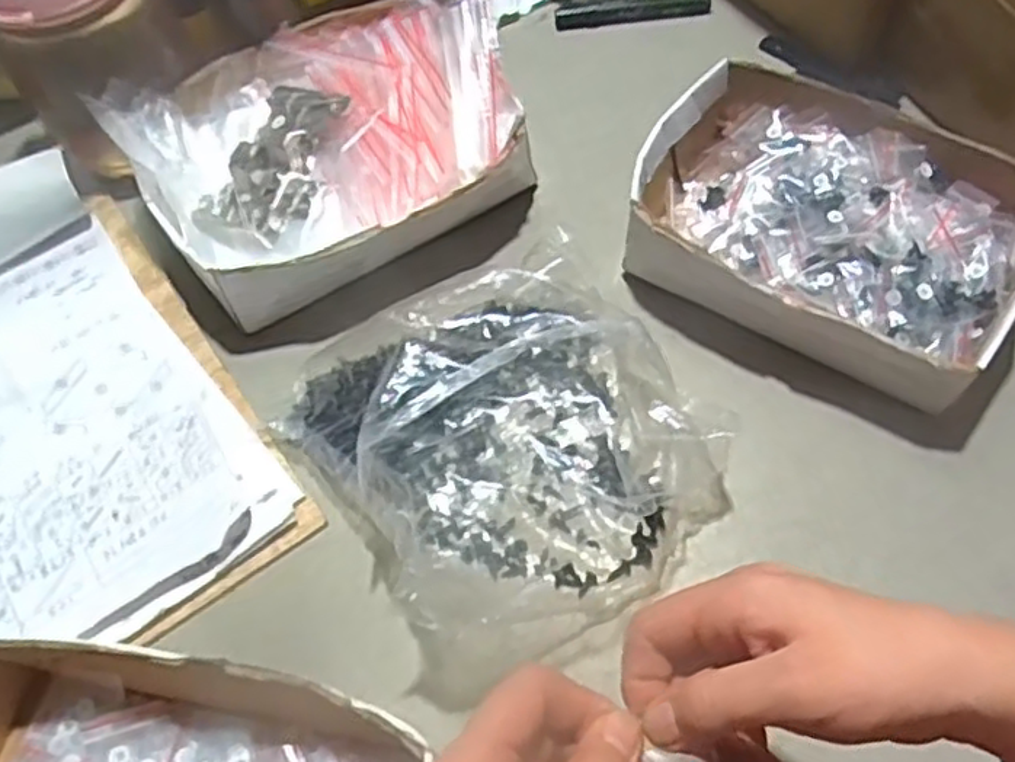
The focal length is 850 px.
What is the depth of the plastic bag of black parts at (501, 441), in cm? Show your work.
Edges: (405, 622), (730, 431)
Physical size ≈ 21.3 cm
Apparent size = √((730 − 405)² + (622 − 431)²) = 377 px
Distance from the camera = focal length × physical size ÷ apparent size = 850 × 21.3 ÷ 377 = 48.0 cm
